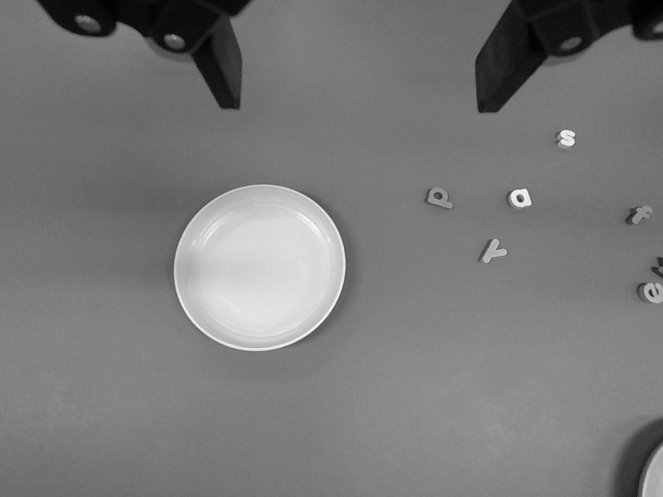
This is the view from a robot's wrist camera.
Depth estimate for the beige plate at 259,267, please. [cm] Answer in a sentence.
The photo places the beige plate at 259,267 at a depth of 48.3 cm.
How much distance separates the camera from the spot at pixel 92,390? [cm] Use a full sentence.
The distance between the camera and the spot at pixel 92,390 comes out to 44.5 cm.
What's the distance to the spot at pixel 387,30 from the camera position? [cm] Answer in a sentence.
From the viewpoint of this photo, the spot at pixel 387,30 is 58.6 cm away.
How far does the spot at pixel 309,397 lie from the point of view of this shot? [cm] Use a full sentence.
The distance between the camera and the spot at pixel 309,397 comes out to 44.9 cm.
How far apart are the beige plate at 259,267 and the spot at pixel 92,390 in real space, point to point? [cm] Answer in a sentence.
The 3D distance between the beige plate at 259,267 and the spot at pixel 92,390 comes to 23.0 cm.
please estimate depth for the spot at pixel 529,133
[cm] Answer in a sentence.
The photo places the spot at pixel 529,133 at a depth of 54.9 cm.
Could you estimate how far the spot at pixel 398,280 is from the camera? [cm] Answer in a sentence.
The range from the camera to the spot at pixel 398,280 is 48.8 cm.
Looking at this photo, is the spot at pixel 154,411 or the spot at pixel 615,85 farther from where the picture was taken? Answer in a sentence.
In terms of distance to the camera, between the spot at pixel 154,411 and the spot at pixel 615,85 the larger belongs to the spot at pixel 615,85.
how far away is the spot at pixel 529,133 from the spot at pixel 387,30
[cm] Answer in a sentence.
The spot at pixel 387,30 and the spot at pixel 529,133 are 25.2 cm apart.
